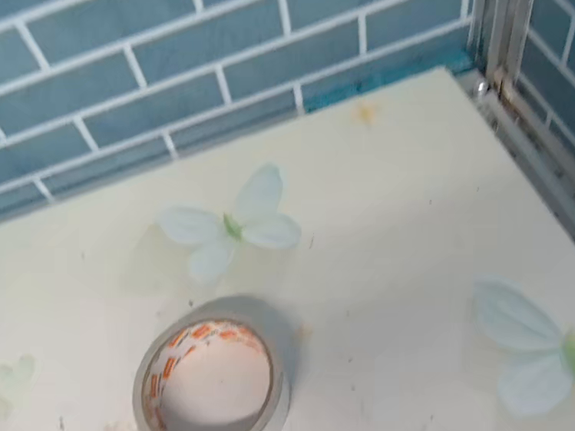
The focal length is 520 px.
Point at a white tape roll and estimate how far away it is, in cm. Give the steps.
Position in the image: (213, 387)
Endpoints: (136, 375), (290, 384)
Size in the image = √((290 - 136)² + (384 - 375)²) = 154 px
Real size ≈ 9.7 cm
Depth = focal length × real size / size in the image = 520 × 9.7 / 154 = 32.8 cm
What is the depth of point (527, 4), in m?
0.422
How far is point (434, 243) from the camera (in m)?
0.356
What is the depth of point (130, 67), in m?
0.419
